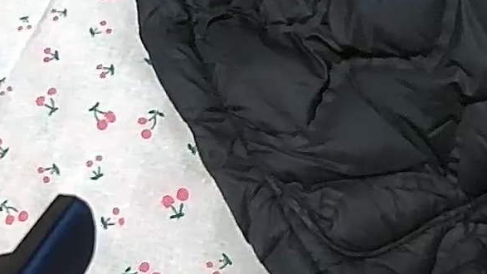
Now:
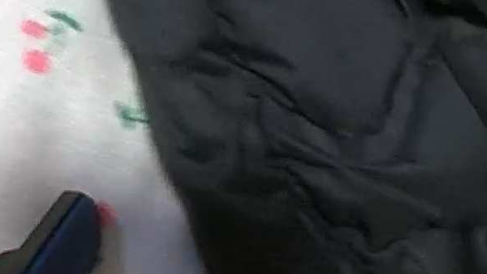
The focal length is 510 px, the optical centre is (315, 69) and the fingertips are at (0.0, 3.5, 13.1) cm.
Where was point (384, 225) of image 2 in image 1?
[309, 179]
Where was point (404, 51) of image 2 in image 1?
[321, 86]
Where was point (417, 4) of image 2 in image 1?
[328, 56]
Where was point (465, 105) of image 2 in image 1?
[366, 107]
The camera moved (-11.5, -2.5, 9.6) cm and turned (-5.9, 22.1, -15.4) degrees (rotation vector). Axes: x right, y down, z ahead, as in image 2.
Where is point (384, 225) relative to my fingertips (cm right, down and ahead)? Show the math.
Same point in image 1: (309, 179)
Lens distortion: small
Corrected for the turn = (309, 179) rotated by (5.9, -22.1, 15.4) degrees = (80, 99)
Shift in x = 80 − 384 = -304 px
Pixels from centre = 80 − 315 = -235 px
Depth = (focal length × move right − pixels from centre × move ahead) ÷ shift = (510 × (-11.5) − (-235) × 9.6) ÷ (-304) = (-5865 − (-2256)) ÷ (-304) = -3609 ÷ (-304) = 11.9 cm
Right of the camera ≈ 1.6 cm
Down from the camera ≈ 3.8 cm
Offset = (right, down, depth) − fingertips = (1.6, 3.8, 11.9) − (0.0, 3.5, 13.1) = (1.6, 0.3, -1.2) cm
Between the fingers? yes
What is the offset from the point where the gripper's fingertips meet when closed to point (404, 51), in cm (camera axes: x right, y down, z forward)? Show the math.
Same point in image 1: (321, 86)
Lens distortion: small
Corrected for the turn = (321, 86) rotated by (5.9, -22.1, 15.4) degrees = (119, 6)
Shift in x = 119 − 404 = -285 px
Pixels from centre = 119 − 315 = -196 px
Depth = (focal length × move right − pixels from centre × move ahead) ÷ shift = (510 × (-11.5) − (-196) × 9.6) ÷ (-285) = (-5865 − (-1881.6)) ÷ (-285) = -3983.4 ÷ (-285) = 14.0 cm
Right of the camera = (x − centre x) × depth ÷ focal length = (404 − 315) × 14.0 ÷ 510 = 2.4 cm
Down from the camera = (y − centre y) × depth ÷ focal length = (51 − 69) × 14.0 ÷ 510 = -0.5 cm
Offset = (right, down, depth) − fingertips = (2.4, -0.5, 14.0) − (0.0, 3.5, 13.1) = (2.4, -4.0, 0.9) cm
Between the fingers? no
